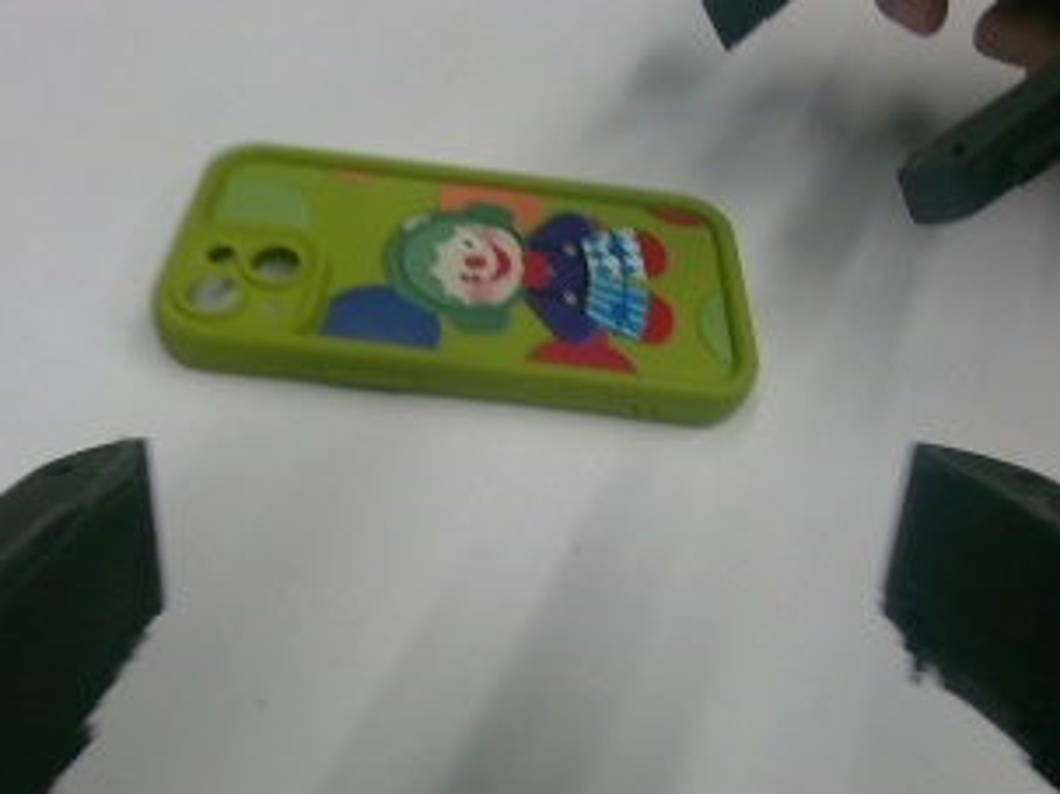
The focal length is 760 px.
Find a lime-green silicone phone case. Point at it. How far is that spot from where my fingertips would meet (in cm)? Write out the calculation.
Where the fingertips would meet: pixel (519, 470), depth ≈ 11.4 cm
Lime-green silicone phone case: pixel (397, 274), depth ≈ 19.8 cm
Ahead = object depth - fingertip depth = 19.8 - 11.4 = 8.4 cm
Right of the fingertips ≈ -2.5 cm
Down from the fingertips ≈ -4.5 cm
Total distance = sqrt(ahead^2 + right^2 + down^2) = sqrt(8.4^2 + (-2.5)^2 + (-4.5)^2) = 9.9 cm
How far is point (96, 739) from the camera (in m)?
0.14
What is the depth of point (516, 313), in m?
0.19
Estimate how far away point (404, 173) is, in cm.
22.0
